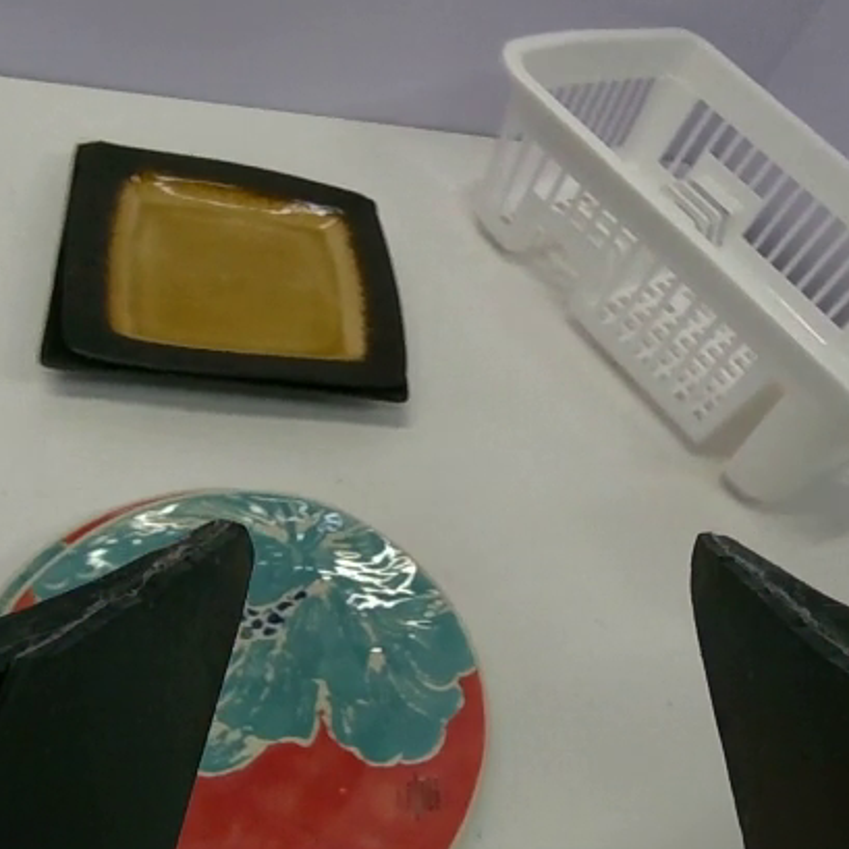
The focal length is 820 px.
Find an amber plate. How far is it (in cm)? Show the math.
Location: (204, 270)
Endpoints: (61, 254), (395, 285)
Apparent size = √((395 - 61)² + (285 - 254)²) = 335 px
True size ≈ 20.1 cm
Depth = focal length × true size / apparent size = 820 × 20.1 / 335 = 49.2 cm
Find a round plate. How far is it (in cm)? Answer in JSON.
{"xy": [339, 771], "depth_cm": 35.8}
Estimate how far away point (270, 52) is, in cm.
64.7
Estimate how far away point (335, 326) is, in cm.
52.4
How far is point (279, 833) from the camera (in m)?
0.333
